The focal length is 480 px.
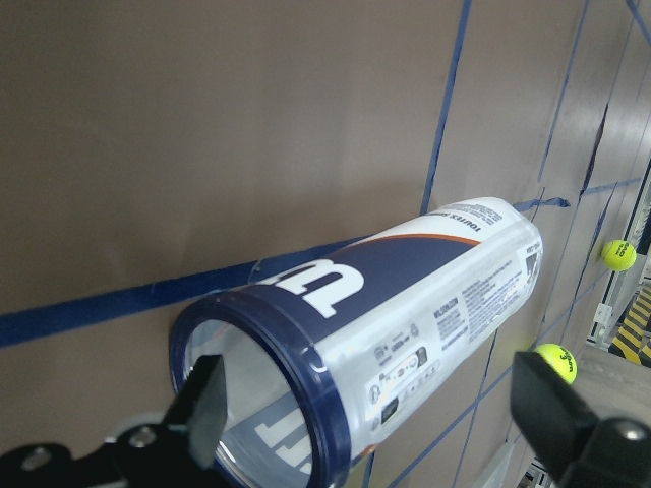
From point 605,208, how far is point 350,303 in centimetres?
88.1

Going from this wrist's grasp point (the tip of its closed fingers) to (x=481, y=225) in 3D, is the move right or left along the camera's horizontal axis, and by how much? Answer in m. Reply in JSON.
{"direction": "right", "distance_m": 0.062}

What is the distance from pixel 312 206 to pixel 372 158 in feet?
0.15

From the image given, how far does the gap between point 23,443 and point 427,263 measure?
148 millimetres

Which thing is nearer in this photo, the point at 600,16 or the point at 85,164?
the point at 85,164

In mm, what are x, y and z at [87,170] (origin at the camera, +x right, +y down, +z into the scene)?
(-70, -20, 135)

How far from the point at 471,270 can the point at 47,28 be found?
0.17 m

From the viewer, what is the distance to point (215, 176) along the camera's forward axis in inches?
6.68

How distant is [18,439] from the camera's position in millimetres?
142

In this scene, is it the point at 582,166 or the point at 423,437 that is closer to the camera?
the point at 423,437

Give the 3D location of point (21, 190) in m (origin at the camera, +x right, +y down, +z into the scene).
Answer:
(-0.081, -0.013, 0.123)

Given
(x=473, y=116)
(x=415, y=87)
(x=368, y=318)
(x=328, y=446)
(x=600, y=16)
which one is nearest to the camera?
(x=328, y=446)

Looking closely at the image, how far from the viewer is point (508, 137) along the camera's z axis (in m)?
0.38

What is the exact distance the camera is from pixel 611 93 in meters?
0.63

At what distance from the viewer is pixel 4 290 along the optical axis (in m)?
0.13

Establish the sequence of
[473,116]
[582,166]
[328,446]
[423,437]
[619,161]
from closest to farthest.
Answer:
[328,446] → [473,116] → [423,437] → [582,166] → [619,161]

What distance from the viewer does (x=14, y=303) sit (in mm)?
130

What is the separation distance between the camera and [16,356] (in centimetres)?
13.5

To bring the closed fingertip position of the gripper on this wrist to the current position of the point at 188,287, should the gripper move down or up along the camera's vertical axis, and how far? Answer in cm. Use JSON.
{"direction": "up", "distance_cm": 2.2}

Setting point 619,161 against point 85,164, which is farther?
point 619,161

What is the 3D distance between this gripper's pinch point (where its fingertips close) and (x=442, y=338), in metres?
0.04

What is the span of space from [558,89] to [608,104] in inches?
9.59

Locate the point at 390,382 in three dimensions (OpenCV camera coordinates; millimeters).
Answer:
(18, 44, 149)

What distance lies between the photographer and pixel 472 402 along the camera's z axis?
1.801 feet

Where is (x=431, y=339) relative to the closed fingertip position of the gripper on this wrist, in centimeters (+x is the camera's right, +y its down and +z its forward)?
(2.4, -0.4, 1.1)

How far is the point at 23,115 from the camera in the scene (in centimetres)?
11.9

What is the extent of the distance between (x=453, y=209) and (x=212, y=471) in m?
0.19
